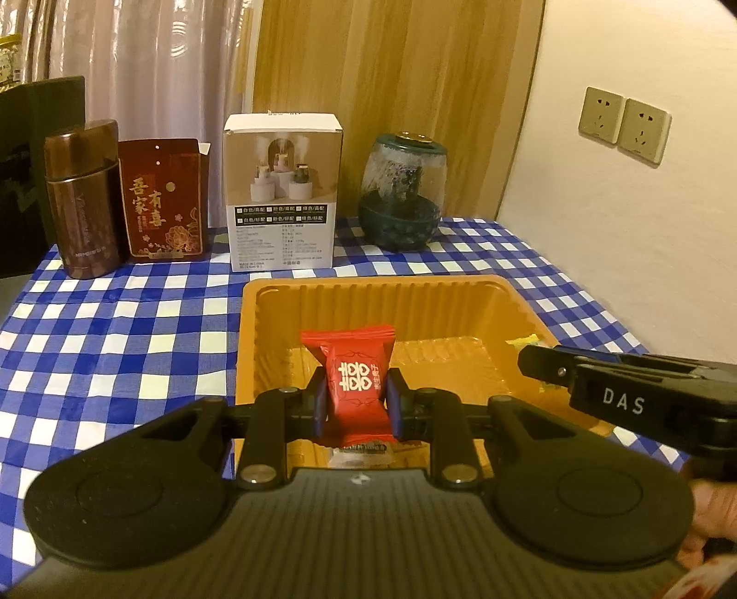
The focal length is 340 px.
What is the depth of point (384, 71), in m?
0.46
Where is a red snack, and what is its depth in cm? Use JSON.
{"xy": [354, 358], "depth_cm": 13.3}
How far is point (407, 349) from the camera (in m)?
0.34
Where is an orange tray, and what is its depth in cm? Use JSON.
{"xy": [454, 325], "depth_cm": 35.6}
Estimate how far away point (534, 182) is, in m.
0.58
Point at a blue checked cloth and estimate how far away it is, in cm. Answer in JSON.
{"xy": [85, 350], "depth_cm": 26.1}
